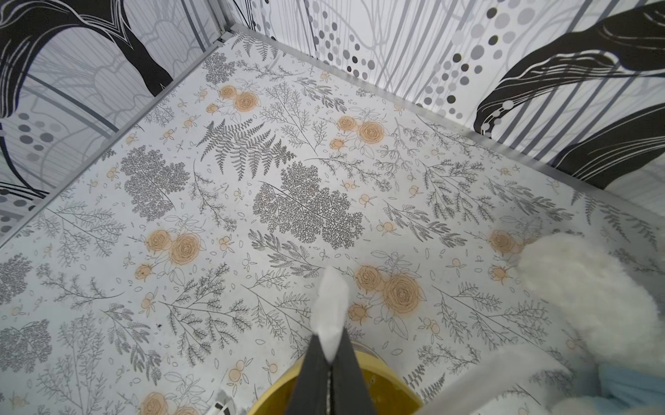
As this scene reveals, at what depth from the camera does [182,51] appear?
46.9cm

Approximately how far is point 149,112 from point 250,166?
21.1cm

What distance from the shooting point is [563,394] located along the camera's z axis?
0.760 feet

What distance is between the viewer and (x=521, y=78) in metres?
0.288

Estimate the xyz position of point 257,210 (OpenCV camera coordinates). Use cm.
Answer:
(-9.9, 0.3, 32.0)

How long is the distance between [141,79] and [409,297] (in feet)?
1.873

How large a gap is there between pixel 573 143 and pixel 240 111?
480mm

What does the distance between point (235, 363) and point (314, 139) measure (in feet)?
0.946

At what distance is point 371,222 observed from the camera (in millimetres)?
307

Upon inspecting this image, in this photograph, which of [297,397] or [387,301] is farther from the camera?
[387,301]

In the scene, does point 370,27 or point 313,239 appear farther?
point 370,27

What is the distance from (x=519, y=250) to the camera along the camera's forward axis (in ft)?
0.932

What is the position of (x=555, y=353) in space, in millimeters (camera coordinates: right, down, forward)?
(239, 143, 245)

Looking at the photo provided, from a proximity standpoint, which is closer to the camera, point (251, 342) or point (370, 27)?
point (251, 342)

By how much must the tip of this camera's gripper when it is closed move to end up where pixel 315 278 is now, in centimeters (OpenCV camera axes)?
(-1.7, 3.0, 18.9)

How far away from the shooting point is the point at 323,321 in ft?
0.296

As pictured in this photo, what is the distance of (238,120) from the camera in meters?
0.377

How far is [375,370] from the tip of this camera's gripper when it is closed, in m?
0.039

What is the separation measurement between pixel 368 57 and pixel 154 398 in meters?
0.508

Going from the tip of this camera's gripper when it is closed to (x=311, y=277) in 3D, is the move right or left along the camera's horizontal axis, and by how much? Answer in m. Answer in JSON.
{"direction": "left", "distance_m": 0.022}

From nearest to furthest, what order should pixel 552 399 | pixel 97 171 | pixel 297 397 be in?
pixel 297 397
pixel 552 399
pixel 97 171

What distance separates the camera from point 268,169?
342 mm

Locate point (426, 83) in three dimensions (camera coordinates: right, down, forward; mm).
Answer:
(150, -180, 360)

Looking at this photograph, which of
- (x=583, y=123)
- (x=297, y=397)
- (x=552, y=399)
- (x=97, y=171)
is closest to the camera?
(x=297, y=397)

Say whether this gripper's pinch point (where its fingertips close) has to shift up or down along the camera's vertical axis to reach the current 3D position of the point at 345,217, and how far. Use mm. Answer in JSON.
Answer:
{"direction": "up", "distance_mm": 39}

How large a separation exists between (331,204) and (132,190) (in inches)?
11.49

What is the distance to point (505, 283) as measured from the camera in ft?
0.892
